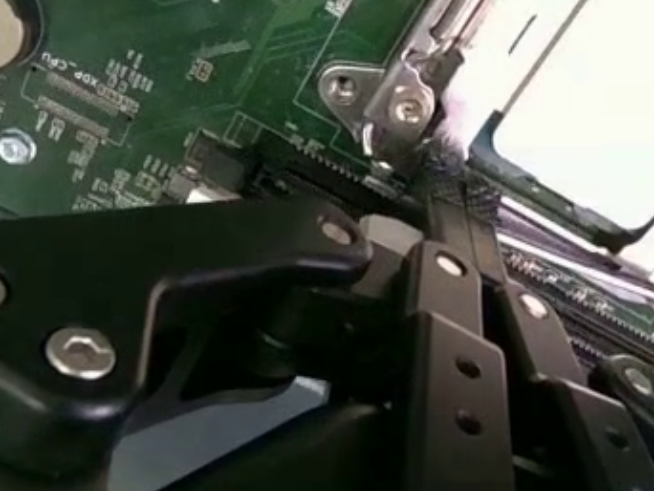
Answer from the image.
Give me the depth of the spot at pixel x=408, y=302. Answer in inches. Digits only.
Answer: 4.1
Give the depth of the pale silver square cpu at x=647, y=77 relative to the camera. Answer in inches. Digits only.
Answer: 5.3
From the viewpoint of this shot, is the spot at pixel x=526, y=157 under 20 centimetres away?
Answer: yep
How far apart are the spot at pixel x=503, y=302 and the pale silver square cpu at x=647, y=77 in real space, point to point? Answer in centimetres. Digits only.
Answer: 5.3
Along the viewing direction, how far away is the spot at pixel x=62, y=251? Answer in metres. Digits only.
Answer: 0.085
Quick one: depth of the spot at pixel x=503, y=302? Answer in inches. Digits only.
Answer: 4.7
